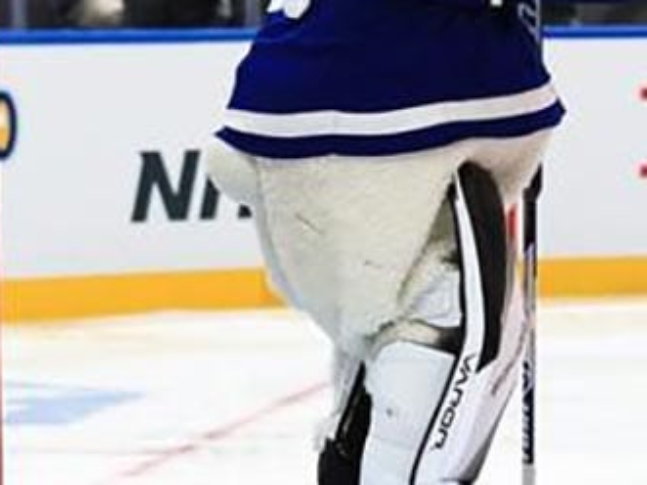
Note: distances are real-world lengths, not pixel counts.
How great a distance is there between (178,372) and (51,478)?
324 centimetres

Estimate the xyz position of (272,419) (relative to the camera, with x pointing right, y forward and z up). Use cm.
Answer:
(-10, 1319, -36)

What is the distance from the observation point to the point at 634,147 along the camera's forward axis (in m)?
18.0

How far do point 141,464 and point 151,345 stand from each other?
3.92 meters

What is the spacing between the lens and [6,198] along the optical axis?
16.8 meters

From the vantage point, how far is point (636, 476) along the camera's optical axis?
38.0ft

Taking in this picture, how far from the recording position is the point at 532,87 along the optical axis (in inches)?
370

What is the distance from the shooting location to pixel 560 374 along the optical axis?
48.3ft

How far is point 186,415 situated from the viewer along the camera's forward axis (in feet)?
43.7

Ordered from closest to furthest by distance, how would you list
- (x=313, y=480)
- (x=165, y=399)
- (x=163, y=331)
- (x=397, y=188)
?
(x=397, y=188), (x=313, y=480), (x=165, y=399), (x=163, y=331)

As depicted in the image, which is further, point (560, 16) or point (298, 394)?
point (560, 16)

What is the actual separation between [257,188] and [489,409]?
0.47 metres

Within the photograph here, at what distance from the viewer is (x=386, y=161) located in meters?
9.14

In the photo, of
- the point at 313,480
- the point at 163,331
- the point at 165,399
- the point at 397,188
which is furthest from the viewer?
the point at 163,331

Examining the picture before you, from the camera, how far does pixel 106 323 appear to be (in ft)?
55.0

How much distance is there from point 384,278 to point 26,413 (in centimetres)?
430

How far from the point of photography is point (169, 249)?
17246 mm

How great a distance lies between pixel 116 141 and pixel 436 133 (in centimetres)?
793

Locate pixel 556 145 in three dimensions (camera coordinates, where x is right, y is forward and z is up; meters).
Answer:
(0.63, 17.82, 0.26)

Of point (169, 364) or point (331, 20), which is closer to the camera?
point (331, 20)

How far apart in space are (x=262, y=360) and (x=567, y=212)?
2.88 meters

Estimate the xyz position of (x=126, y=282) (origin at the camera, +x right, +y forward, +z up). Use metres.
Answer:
(-0.51, 17.12, -0.10)

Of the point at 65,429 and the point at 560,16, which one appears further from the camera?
the point at 560,16
